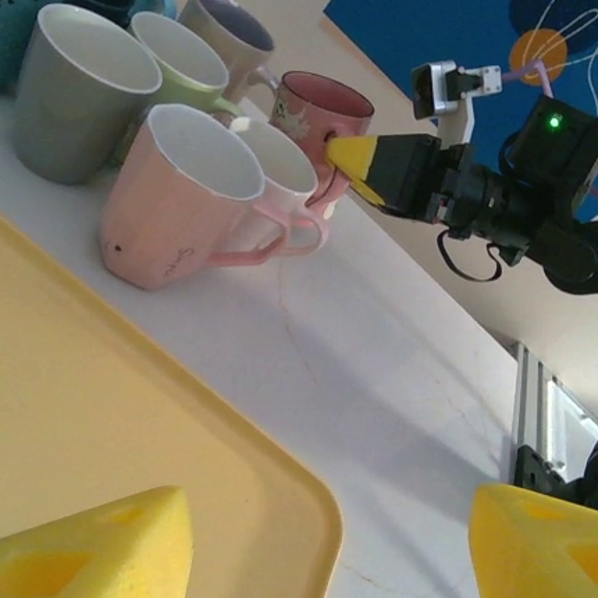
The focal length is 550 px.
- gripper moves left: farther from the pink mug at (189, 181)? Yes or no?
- No.
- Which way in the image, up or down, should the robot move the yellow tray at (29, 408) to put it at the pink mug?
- Up.
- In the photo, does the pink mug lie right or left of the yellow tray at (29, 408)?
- Right.
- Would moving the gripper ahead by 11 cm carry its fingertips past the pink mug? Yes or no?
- No.
